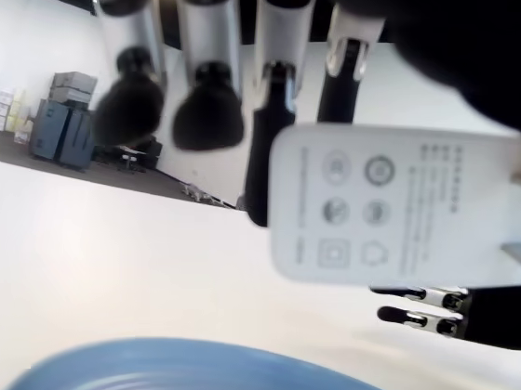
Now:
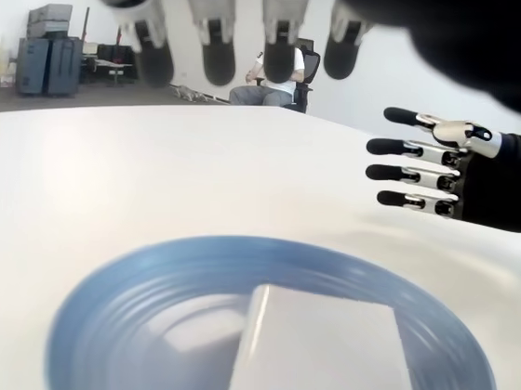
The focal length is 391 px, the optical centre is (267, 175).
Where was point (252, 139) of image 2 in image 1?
[254, 246]
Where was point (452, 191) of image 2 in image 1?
[457, 310]
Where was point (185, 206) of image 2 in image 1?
[175, 300]
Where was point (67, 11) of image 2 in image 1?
[91, 83]
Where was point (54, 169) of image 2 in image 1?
[48, 233]
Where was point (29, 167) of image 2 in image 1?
[24, 224]
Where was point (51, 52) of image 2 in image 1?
[69, 121]
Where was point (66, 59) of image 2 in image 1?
[82, 132]
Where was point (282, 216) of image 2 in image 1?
[274, 326]
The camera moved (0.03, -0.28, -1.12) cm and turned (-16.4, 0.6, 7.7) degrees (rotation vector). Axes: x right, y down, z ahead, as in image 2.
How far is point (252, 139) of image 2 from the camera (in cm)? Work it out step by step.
Same point in image 1: (254, 246)
Lens distortion: small
With the camera's turn undone = (254, 246) rotated by (16.4, -0.6, -7.7) degrees = (252, 135)
Disparity in y = 135 - 139 = -4 px, too small to triangulate
Depth by eye ≈ 56.8 cm
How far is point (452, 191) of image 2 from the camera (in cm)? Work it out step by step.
Same point in image 1: (457, 310)
Lens distortion: too large to triangulate
Depth by eye ≈ 27.4 cm
